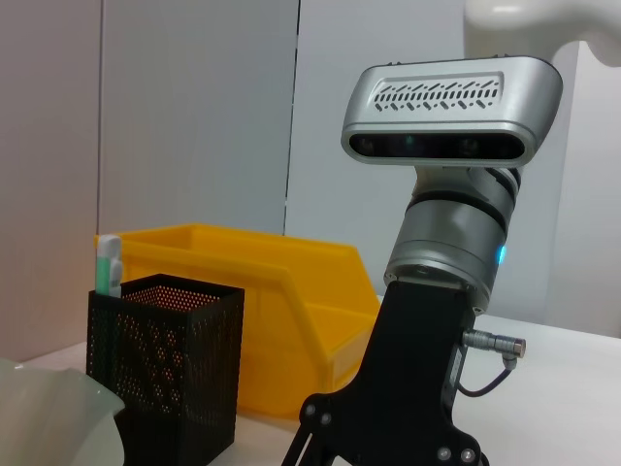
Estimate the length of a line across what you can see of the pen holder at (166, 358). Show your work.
Actual size ≈ 9.8 cm
Opposite edges: (86, 368), (238, 374)
Size in pixels = sqrt((238 - 86)^2 + (374 - 368)^2) = 152 px
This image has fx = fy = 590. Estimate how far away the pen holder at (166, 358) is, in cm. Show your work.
Depth = focal length * actual size / size in pixels = 590 * 9.8 / 152 = 38.0 cm
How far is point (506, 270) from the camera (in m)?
0.825
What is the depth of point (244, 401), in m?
0.465
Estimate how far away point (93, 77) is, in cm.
55.7
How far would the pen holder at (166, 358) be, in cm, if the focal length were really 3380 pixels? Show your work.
Depth = focal length * actual size / size in pixels = 3380 * 9.8 / 152 = 217.9 cm
